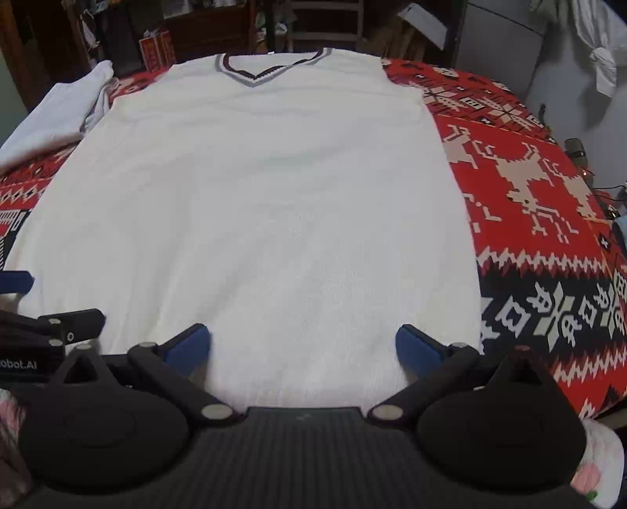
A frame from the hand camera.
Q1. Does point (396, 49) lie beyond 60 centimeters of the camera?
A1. yes

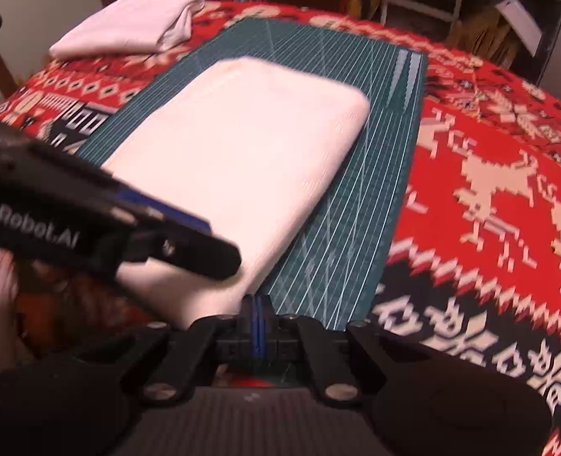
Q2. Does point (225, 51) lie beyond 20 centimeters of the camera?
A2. yes

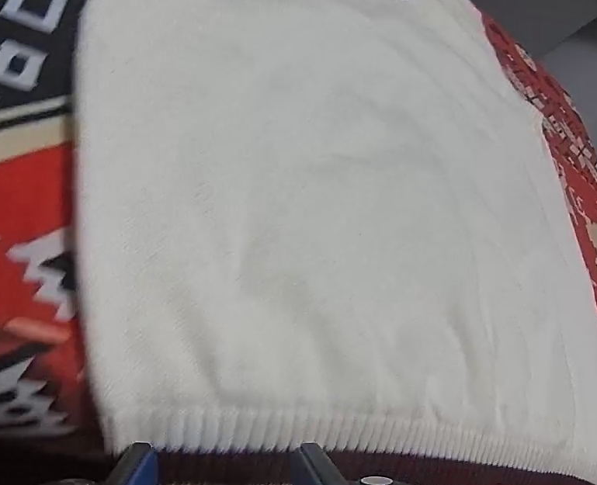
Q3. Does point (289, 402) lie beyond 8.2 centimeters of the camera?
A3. yes

